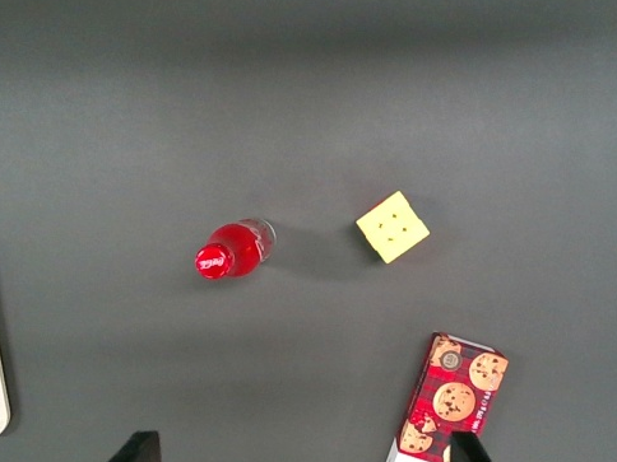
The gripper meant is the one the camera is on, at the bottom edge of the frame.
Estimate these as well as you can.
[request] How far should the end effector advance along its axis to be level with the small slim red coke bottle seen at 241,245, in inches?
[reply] The small slim red coke bottle seen at 241,245: 11.2 inches.
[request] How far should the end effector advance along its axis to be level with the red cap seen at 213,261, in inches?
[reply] The red cap seen at 213,261: 9.7 inches.
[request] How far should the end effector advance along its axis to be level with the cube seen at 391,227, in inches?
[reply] The cube seen at 391,227: 14.6 inches.
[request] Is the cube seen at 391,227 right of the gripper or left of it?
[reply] My answer: right.
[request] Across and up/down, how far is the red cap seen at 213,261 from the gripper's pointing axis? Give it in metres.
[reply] To line the gripper up with the red cap seen at 213,261 in its own frame, it should move 0.086 metres to the left and 0.030 metres up.
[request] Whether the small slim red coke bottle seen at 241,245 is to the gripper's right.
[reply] No.
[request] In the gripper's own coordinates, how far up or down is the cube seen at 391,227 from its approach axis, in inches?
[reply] The gripper's vertical error to the cube seen at 391,227, expressed in its own frame, is 2.1 inches up.
